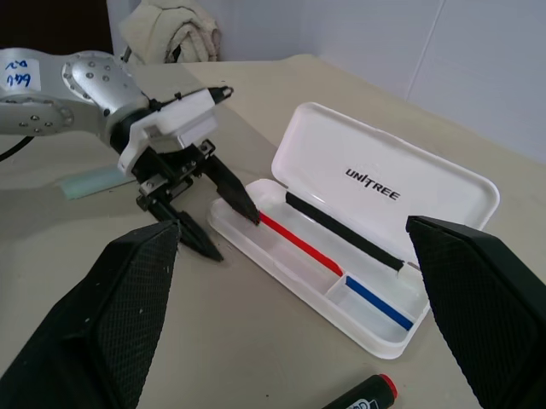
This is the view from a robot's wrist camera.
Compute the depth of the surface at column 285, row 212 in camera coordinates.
13.7 inches or so.

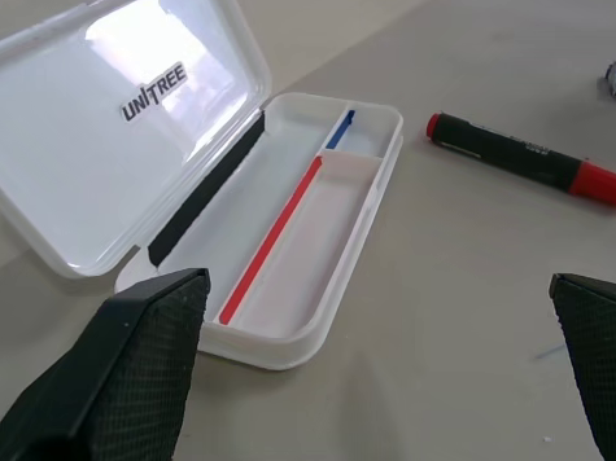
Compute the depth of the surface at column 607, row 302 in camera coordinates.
3.1 inches or so.

